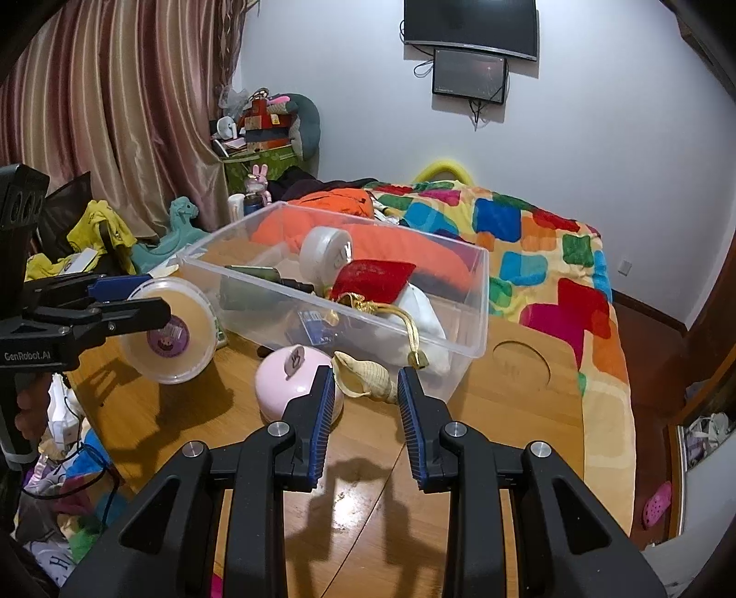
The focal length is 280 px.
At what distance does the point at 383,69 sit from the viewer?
1.265 meters

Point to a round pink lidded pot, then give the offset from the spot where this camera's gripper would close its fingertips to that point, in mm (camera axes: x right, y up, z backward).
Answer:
(290,382), offset (-46, -11, -39)

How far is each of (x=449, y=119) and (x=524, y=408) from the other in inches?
64.86

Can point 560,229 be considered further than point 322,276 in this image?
Yes

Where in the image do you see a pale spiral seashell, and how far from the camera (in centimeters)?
(364, 380), 12.3 centimeters

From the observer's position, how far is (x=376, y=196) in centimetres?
84.9

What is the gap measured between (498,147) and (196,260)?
5.437 ft

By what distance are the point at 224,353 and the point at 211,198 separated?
190.6cm

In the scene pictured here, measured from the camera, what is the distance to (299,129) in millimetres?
1578

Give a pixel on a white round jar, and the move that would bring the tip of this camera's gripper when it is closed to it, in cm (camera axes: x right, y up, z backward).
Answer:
(324, 255), offset (-3.8, 8.5, -14.6)

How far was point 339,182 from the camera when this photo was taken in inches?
42.27

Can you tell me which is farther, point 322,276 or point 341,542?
point 322,276

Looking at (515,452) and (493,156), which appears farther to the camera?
(493,156)

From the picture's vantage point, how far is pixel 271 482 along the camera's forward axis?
0.191ft

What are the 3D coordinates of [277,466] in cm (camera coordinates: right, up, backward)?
(-2.3, -4.4, -6.7)

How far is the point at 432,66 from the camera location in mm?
1146

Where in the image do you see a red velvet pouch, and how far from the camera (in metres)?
(373, 281), 0.222 metres

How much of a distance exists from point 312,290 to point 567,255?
25.42 inches

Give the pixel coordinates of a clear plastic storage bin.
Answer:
[479,299]

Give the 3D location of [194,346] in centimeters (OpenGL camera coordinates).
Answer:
(-10.6, -2.6, -15.7)

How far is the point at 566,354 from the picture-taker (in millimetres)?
262

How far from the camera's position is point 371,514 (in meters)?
0.140
